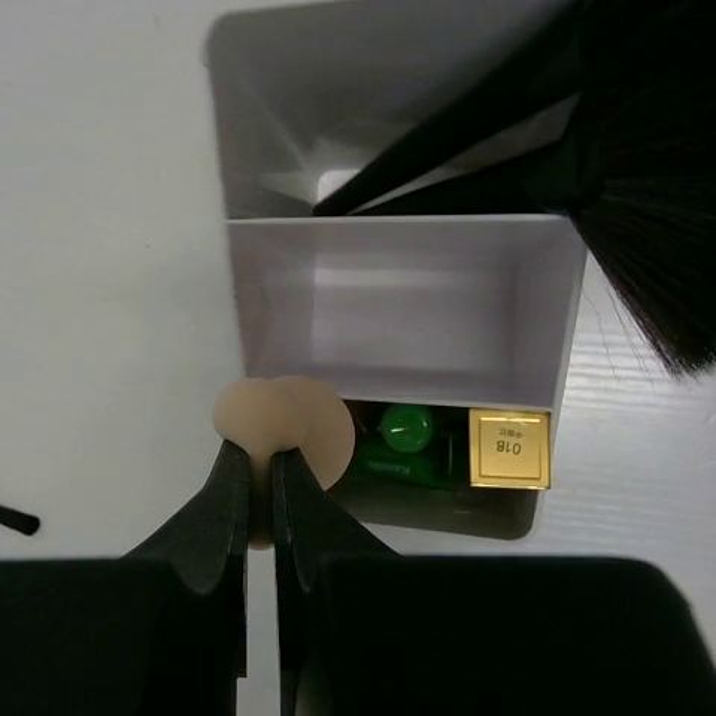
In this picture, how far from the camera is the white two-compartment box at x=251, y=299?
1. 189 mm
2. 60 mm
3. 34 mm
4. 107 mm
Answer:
1.
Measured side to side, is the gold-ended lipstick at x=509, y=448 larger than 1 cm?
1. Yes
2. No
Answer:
1.
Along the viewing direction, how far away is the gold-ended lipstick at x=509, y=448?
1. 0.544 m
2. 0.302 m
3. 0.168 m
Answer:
3.
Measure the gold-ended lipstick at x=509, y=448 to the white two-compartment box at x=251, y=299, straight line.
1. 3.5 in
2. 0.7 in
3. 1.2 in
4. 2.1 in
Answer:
1.
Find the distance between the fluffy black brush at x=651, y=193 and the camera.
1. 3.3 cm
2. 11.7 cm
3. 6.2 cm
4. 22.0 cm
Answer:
2.
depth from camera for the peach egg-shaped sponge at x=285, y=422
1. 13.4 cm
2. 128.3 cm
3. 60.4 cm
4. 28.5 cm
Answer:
1.
